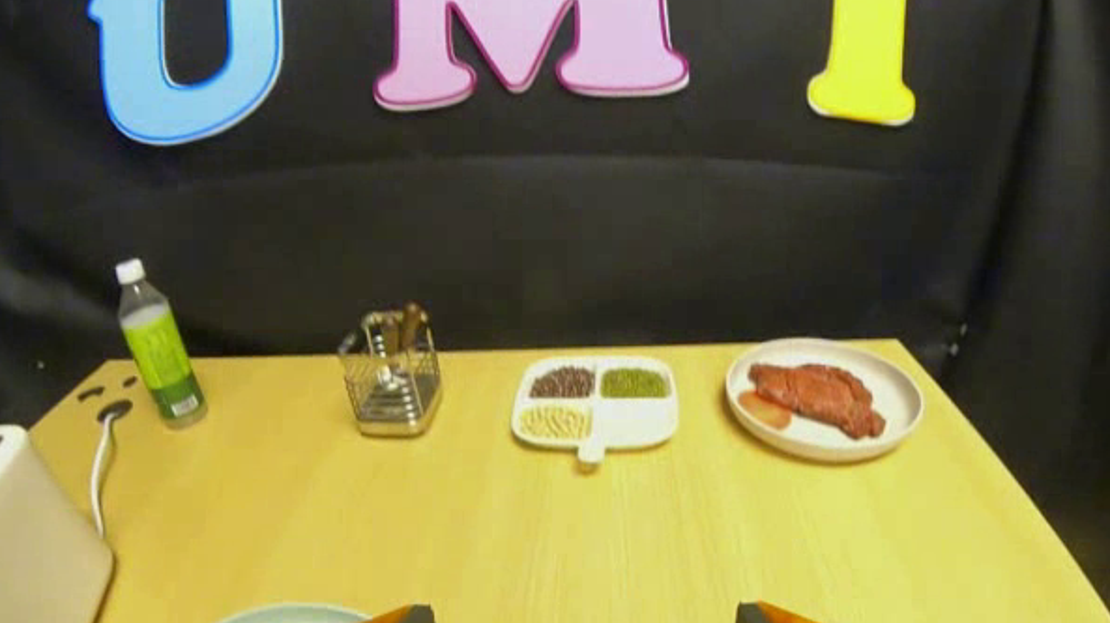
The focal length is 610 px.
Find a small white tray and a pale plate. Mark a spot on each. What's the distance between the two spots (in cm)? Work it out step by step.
Small white tray: at (635, 421), depth ≈ 56.5 cm
Pale plate: at (811, 440), depth ≈ 52.5 cm
Gap in the image plane ≈ 15.8 cm
Depth gap = 56.5 − 52.5 = 4.0 cm
Total distance = √(gap in the image plane² + depth gap²) = √(15.8² + 4.0²) = 16.3 cm
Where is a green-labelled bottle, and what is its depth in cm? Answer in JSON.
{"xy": [145, 318], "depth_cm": 53.2}
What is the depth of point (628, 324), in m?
0.79
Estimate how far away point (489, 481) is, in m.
0.52
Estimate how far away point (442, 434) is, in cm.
58.7
